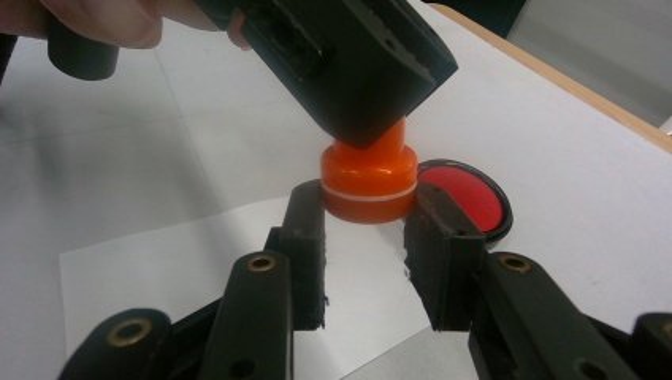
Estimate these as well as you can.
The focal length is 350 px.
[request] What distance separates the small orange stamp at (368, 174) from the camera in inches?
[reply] about 3.0 inches
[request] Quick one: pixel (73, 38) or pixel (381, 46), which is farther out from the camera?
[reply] pixel (73, 38)
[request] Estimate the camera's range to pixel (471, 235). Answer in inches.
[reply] about 2.8 inches
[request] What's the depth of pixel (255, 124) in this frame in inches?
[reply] about 9.9 inches
